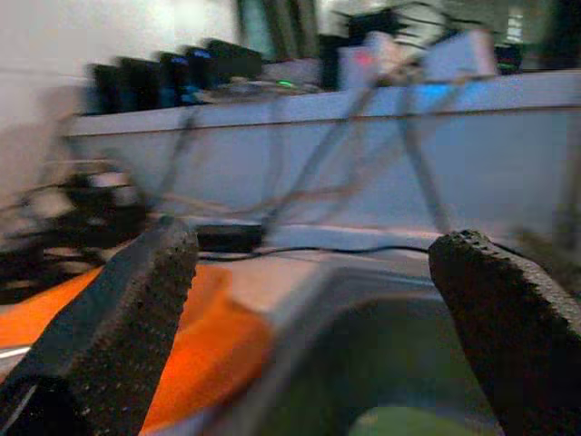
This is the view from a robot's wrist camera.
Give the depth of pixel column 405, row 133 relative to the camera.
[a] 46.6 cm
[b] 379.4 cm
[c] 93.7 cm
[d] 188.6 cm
[a] 46.6 cm

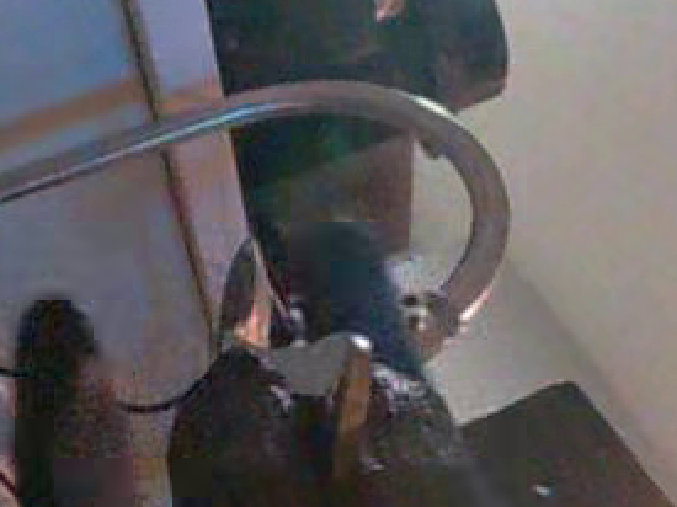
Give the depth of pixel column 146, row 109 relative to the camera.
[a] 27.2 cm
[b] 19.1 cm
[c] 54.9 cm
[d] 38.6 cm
[c] 54.9 cm

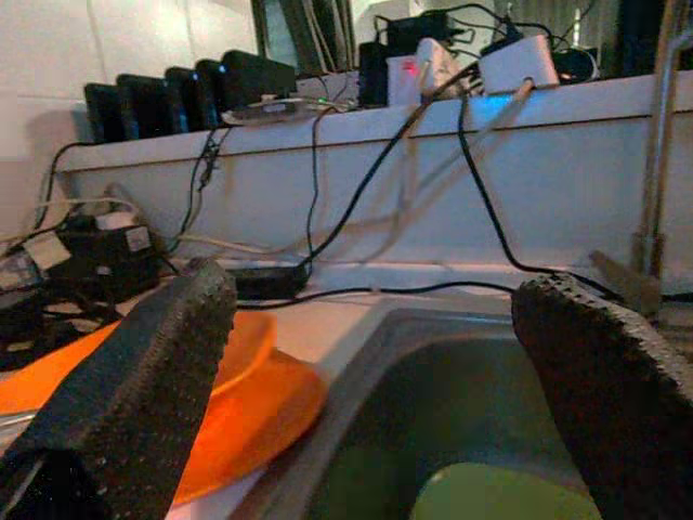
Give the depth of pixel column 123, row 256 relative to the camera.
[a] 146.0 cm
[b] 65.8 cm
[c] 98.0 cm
[b] 65.8 cm

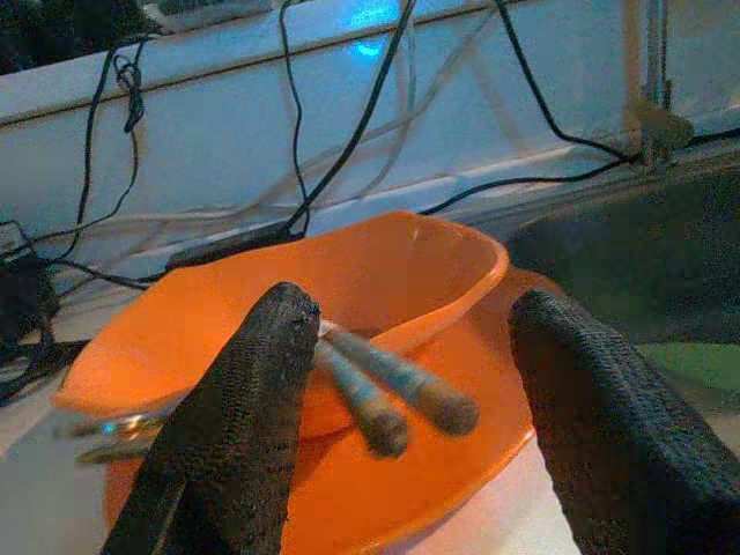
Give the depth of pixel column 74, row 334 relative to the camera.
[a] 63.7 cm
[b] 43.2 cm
[b] 43.2 cm

